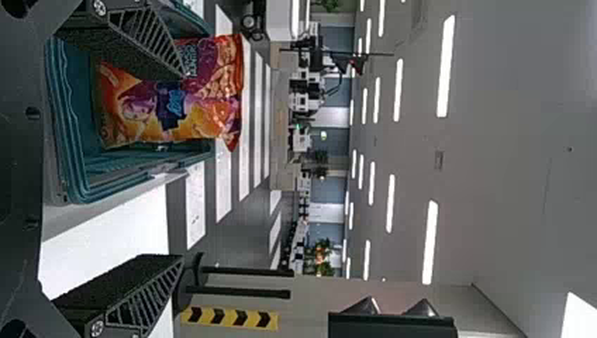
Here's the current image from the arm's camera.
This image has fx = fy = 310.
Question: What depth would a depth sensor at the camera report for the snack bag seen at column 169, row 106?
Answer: approx. 42 cm

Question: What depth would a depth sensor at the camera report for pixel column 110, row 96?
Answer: approx. 41 cm

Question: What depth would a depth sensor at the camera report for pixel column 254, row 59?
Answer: approx. 475 cm

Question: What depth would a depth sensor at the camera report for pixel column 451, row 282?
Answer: approx. 356 cm

